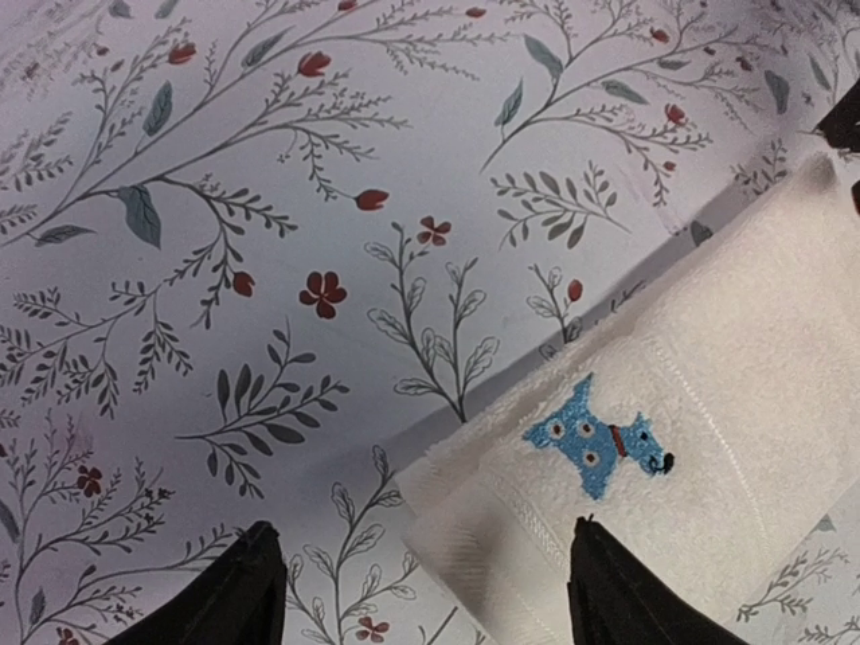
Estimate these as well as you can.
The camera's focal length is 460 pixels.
Looking at a transparency of this image from the side where it reads correctly, is the blue dog motif to the right or left?
(A) right
(B) left
(A)

To tow the towel @ x=700, y=430 further from the centre of the photo, which side of it should the rope be tied to, left or right?
(A) right
(B) left
(A)

Going to the blue dog motif and then back again, does the gripper move leftward first, in the camera's view?
(A) yes
(B) no
(B)

